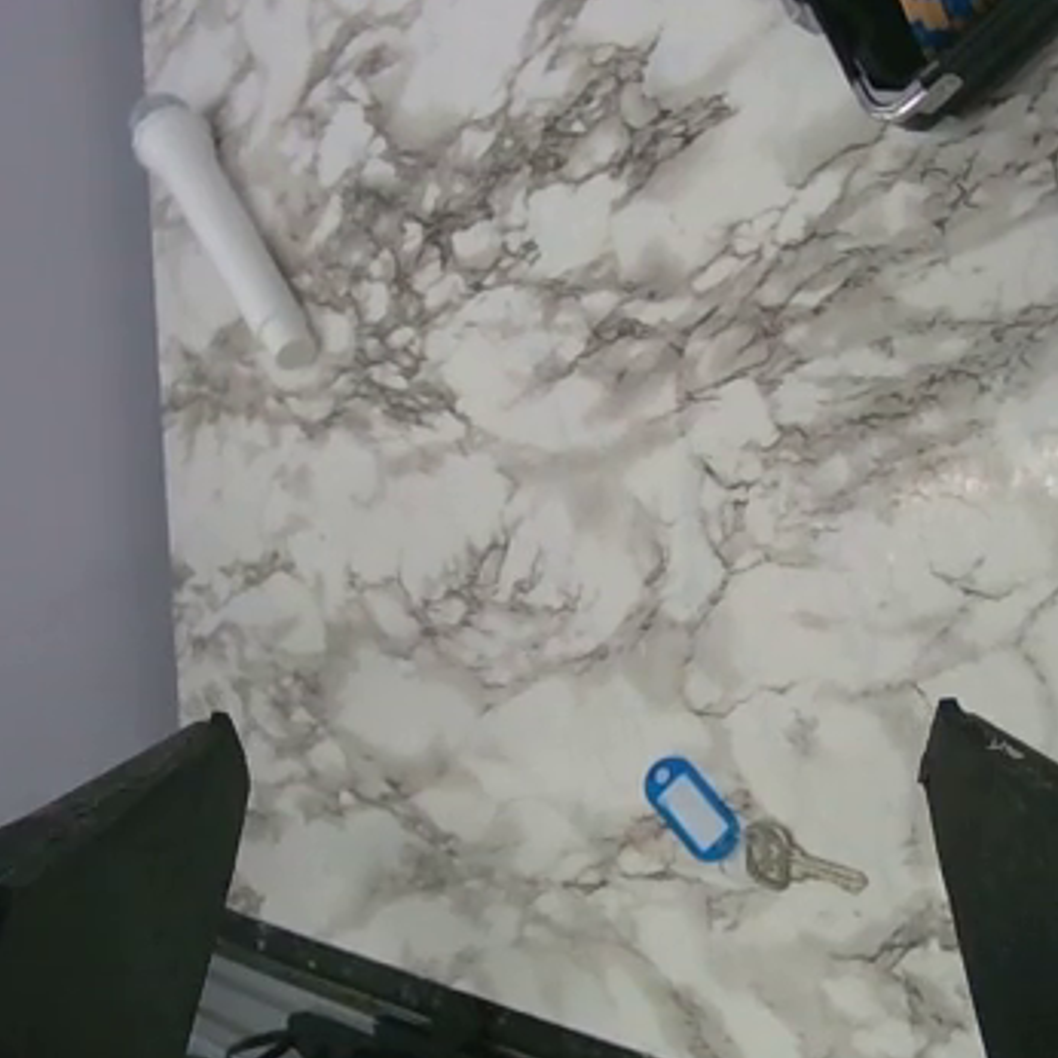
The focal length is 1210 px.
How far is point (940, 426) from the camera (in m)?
0.393
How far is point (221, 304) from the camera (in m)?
0.774
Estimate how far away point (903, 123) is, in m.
0.365
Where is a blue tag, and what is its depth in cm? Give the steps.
Location: (680, 793)
Edge pixels: (654, 763), (729, 852)
Apparent size = sqrt((729 - 654)^2 + (852 - 763)^2) = 116 px
Real size ≈ 4.8 cm
Distance = focal length * real size / apparent size = 1210 * 4.8 / 116 = 50.1 cm
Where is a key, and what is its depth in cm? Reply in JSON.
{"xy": [778, 860], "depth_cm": 45.2}
